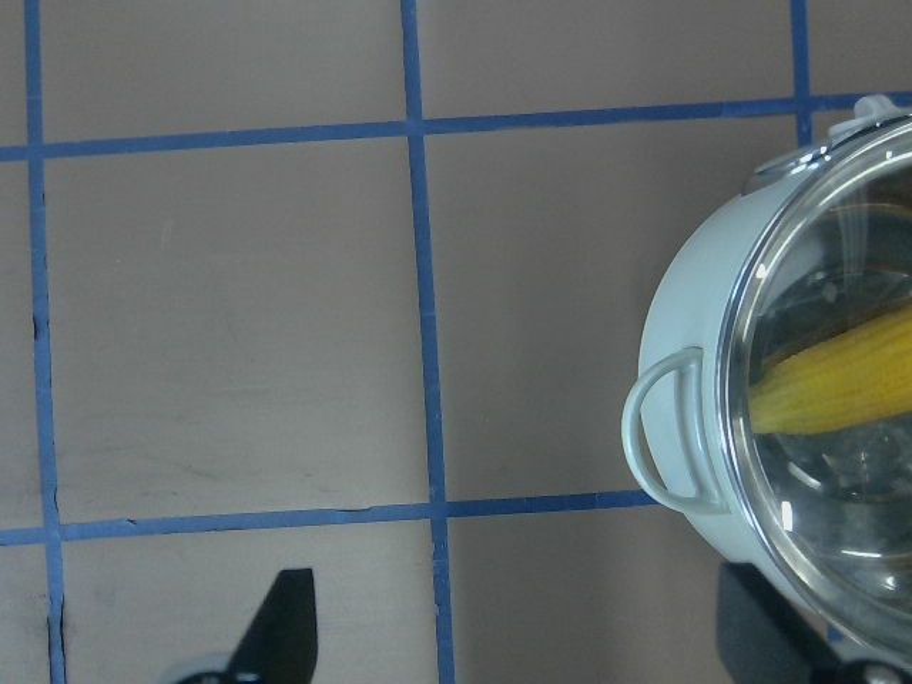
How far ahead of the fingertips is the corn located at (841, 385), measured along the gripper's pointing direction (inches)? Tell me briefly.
6.4 in more.
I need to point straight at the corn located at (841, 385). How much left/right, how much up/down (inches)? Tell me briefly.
You'd go 6.8 in right and 0.8 in up.
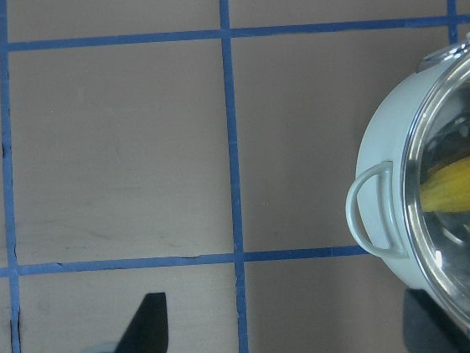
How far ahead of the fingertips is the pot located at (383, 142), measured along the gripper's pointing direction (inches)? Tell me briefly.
6.3 in more.
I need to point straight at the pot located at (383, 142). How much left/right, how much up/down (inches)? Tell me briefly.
You'd go 3.7 in right and 2.2 in up.
